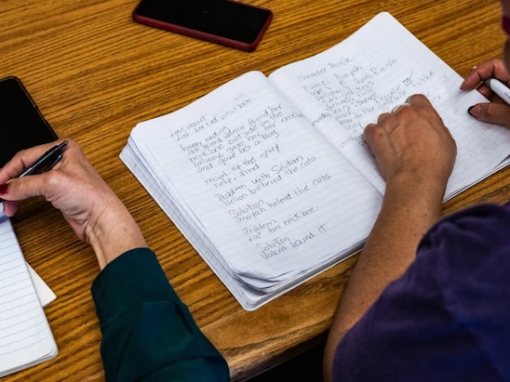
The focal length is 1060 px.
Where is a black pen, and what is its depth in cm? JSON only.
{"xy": [29, 171], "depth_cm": 105.2}
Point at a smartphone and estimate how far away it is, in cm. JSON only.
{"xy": [203, 16], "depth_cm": 122.7}
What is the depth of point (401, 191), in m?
1.043
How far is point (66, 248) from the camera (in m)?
1.045
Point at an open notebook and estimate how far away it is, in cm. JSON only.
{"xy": [301, 157], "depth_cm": 108.9}
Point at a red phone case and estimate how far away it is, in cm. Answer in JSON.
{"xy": [201, 32], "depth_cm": 120.9}
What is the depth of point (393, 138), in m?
1.087
